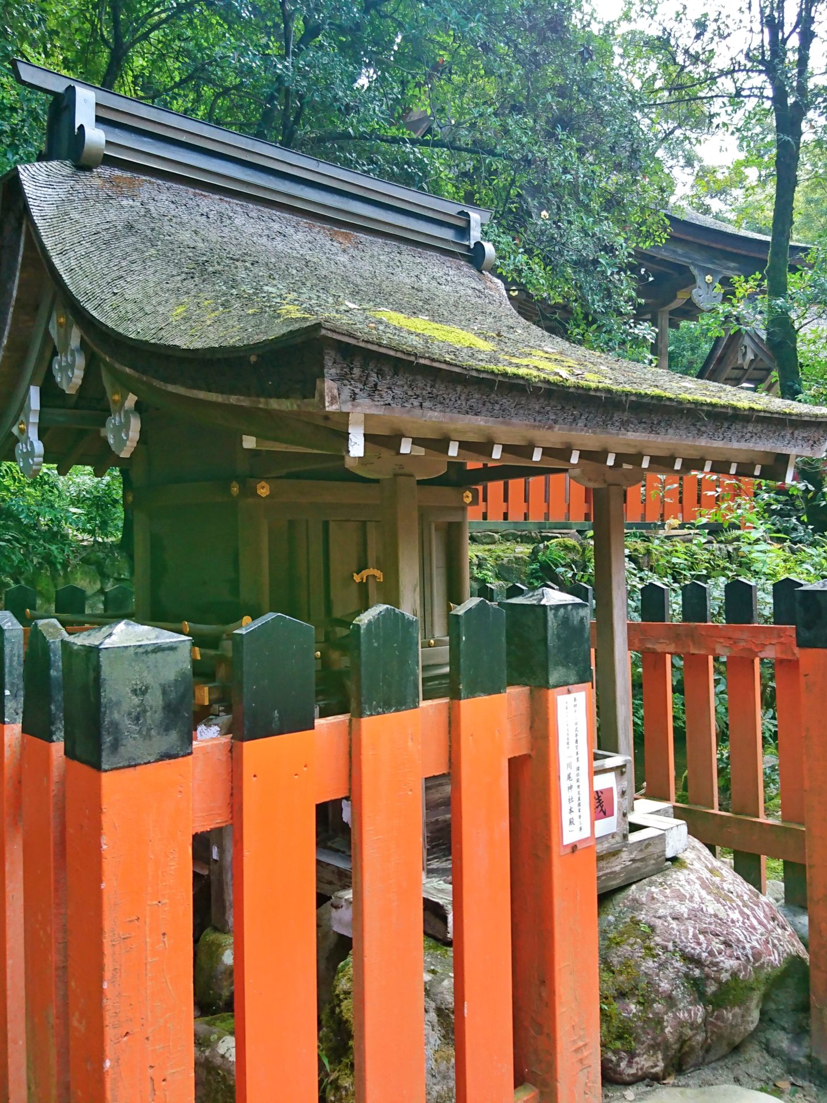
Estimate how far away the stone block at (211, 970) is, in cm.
308.0
